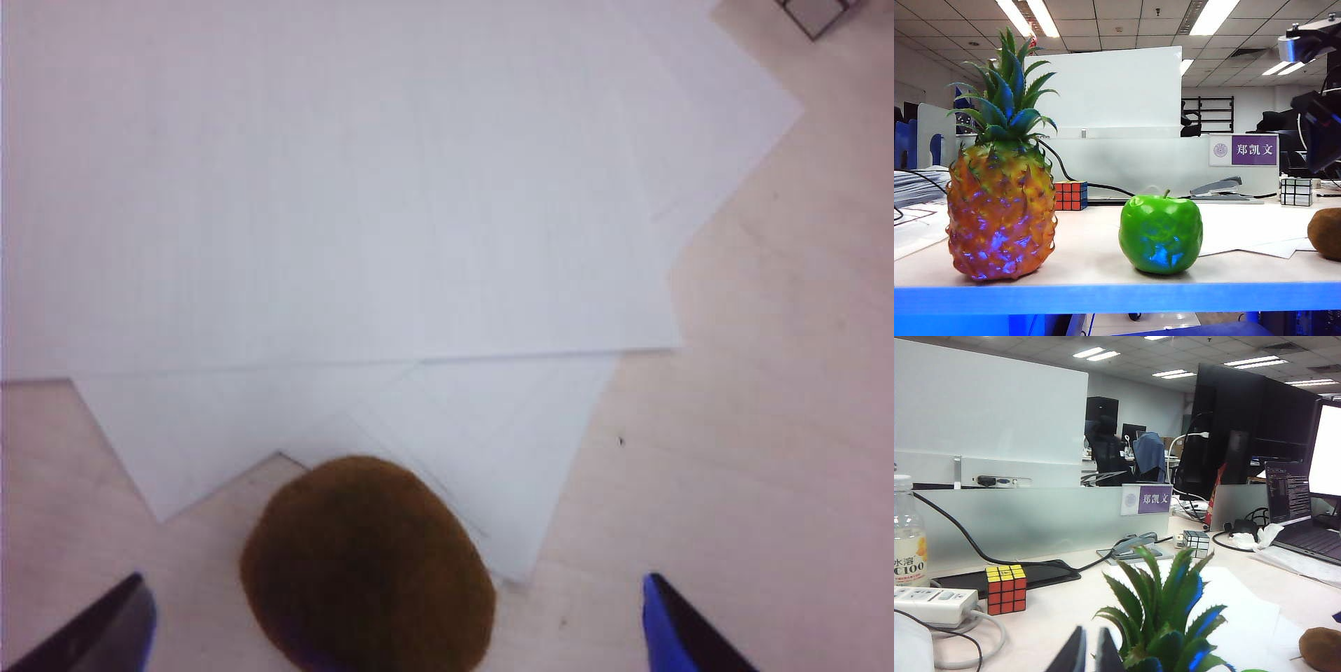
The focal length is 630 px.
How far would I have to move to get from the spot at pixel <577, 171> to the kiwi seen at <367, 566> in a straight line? around 20 cm
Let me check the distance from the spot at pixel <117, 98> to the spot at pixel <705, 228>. around 25 cm
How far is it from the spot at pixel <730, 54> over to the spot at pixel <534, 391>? around 24 cm
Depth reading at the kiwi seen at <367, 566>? around 15 cm
